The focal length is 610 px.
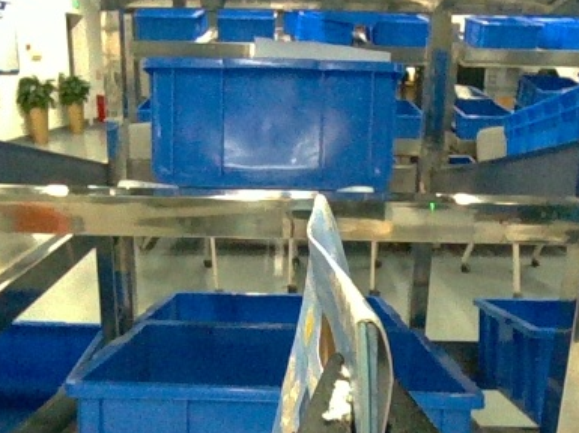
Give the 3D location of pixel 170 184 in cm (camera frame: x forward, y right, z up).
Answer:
(83.4, -16.2, 4.4)

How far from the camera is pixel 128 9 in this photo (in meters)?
1.194

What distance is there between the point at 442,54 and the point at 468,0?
117 mm

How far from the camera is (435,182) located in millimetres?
1162

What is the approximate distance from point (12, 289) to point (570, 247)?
2.459 feet

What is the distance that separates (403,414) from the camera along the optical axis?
0.256ft

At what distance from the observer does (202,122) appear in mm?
822

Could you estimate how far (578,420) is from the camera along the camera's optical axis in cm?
58.2

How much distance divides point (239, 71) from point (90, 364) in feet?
1.388

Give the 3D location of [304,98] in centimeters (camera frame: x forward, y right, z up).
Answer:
(81.1, 2.0, 15.7)

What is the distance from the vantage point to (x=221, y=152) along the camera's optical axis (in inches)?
32.57

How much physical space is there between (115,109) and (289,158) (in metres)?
0.526

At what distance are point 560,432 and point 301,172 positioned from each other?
0.442m

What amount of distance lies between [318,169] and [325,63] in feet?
0.453

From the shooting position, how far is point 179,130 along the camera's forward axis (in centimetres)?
82.5

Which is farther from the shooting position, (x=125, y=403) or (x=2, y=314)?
(x=2, y=314)

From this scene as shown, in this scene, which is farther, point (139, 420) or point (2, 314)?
point (2, 314)

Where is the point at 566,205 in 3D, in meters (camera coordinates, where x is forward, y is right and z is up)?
(0.530, 0.243, 0.010)

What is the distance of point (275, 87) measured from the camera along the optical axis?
0.810 meters

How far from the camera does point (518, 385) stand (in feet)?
3.686
